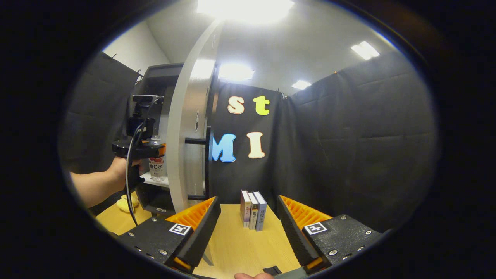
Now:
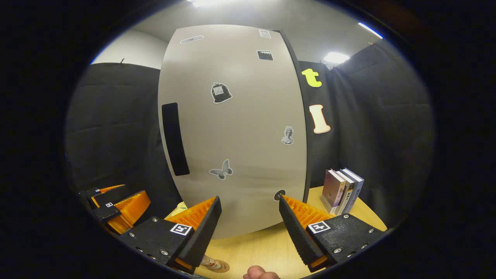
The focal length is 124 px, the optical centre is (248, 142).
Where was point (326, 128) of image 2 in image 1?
[260, 155]
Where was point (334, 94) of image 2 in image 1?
[278, 123]
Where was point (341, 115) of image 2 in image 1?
[279, 143]
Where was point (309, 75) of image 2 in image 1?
[259, 102]
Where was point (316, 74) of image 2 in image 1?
[267, 102]
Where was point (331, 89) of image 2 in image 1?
[277, 118]
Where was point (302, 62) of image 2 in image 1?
[259, 88]
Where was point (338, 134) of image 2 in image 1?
[273, 161]
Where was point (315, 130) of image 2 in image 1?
[250, 155]
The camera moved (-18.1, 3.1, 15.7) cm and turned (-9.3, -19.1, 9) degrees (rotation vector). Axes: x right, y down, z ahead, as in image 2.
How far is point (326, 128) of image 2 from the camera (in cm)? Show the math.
Same point in image 1: (260, 155)
Lens distortion: too large to triangulate
Depth: about 93.9 cm
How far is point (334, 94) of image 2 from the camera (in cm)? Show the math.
Same point in image 1: (278, 123)
Lens distortion: too large to triangulate
Depth: about 93.1 cm
